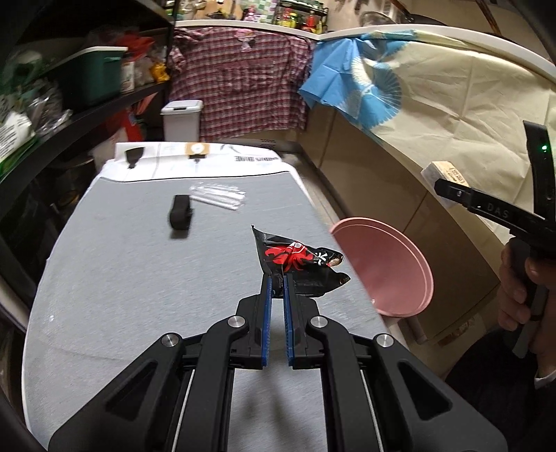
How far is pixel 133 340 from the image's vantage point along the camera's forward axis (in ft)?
0.53

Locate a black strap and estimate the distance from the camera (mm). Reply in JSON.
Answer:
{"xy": [181, 216], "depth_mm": 273}

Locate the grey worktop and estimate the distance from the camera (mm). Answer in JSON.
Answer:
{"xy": [121, 278], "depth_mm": 213}

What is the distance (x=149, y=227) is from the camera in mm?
286

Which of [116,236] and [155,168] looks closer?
[116,236]

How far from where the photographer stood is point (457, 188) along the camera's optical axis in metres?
0.15

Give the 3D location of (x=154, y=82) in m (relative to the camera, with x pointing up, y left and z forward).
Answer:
(0.756, 0.647, 0.791)

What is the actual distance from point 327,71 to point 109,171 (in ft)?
2.93

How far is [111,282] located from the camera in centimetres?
20.3

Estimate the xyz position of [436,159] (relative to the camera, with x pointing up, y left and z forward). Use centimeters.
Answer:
(14.6, -34.6, 35.7)

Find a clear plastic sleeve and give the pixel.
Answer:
(218, 196)

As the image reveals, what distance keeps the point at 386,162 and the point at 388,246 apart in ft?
0.94

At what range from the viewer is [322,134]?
1.00 metres

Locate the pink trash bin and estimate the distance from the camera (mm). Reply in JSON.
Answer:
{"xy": [389, 264], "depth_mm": 483}

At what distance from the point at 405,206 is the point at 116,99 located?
0.90 meters

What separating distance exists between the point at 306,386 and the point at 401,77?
67.6 centimetres

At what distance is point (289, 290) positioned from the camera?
10.1 centimetres

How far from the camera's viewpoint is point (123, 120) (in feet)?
1.93

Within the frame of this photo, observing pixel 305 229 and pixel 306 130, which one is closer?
pixel 305 229

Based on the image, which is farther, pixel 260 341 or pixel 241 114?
pixel 241 114

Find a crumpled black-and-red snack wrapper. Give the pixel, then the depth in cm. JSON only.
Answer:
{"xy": [298, 264], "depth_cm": 13.9}

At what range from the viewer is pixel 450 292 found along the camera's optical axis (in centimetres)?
37.5
